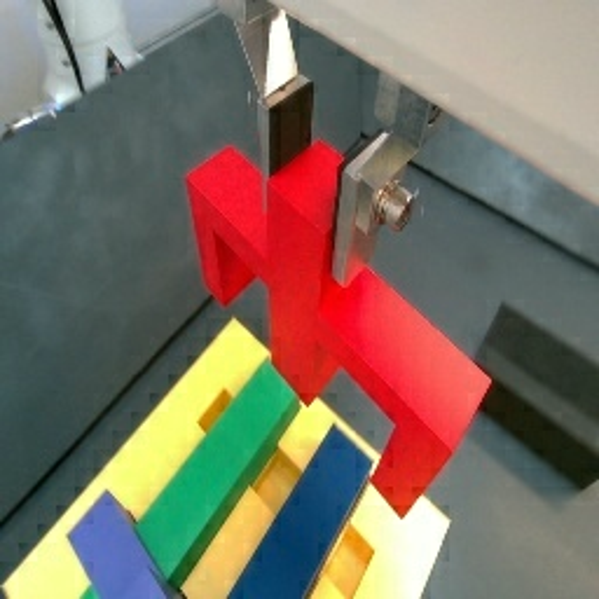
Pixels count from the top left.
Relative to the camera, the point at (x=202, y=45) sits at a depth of 0.44 m.
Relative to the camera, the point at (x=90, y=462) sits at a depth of 0.35 m.
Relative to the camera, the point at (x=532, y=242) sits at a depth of 0.49 m.
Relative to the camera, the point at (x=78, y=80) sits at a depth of 0.49 m.
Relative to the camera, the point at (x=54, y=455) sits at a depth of 0.35 m.
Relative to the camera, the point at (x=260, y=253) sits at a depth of 0.17 m.
